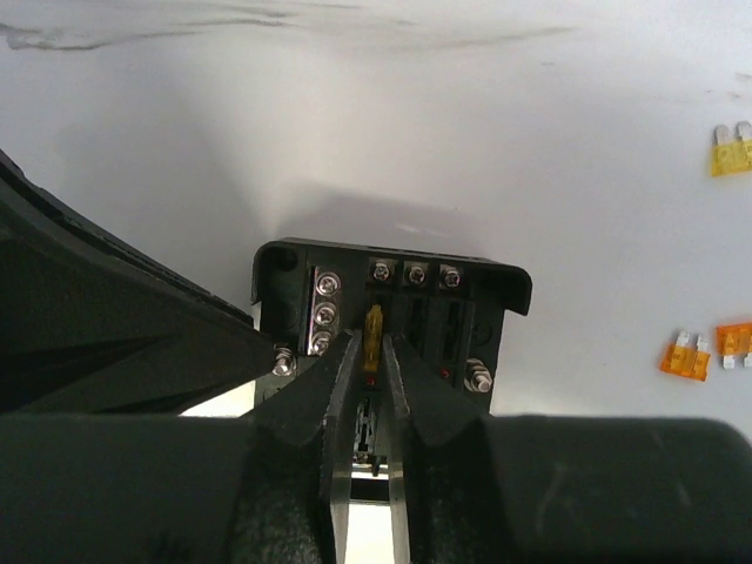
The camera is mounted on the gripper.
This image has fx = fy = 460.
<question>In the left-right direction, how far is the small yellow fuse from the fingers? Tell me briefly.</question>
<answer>Approximately 0.4 cm right.</answer>
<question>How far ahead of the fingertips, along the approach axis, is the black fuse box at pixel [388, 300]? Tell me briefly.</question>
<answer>Approximately 1.1 cm.</answer>
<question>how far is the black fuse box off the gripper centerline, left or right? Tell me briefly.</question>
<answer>About 0.9 cm right, I think.</answer>
